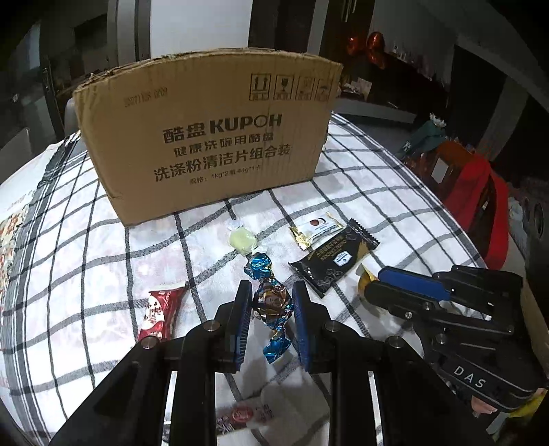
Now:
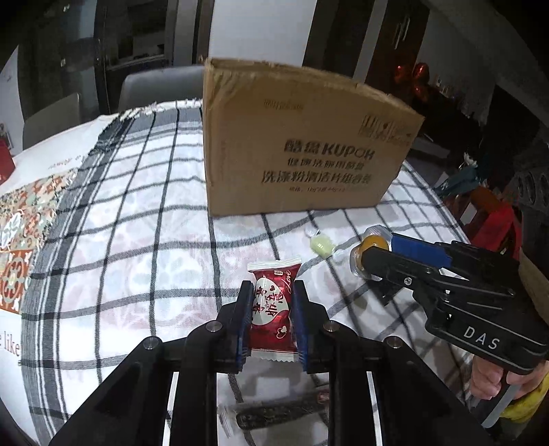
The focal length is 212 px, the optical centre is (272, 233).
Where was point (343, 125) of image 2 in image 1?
[225, 94]
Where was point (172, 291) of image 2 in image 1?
[96, 307]
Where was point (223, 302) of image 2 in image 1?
[136, 314]
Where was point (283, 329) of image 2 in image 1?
hidden
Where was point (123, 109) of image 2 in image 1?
[68, 134]
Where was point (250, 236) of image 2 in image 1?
[162, 240]
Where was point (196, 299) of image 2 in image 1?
[115, 313]
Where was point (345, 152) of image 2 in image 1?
[241, 125]
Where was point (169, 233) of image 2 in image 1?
[93, 251]
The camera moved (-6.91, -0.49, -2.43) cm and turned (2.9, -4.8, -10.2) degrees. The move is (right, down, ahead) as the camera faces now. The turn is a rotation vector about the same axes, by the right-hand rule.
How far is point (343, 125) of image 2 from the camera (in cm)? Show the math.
In image 1: (225, 94)
Lens distortion: too large to triangulate
Estimated depth: about 16.2 cm
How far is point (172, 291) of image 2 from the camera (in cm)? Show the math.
In image 1: (96, 307)
Lens distortion: too large to triangulate
Estimated depth: about 16.7 cm
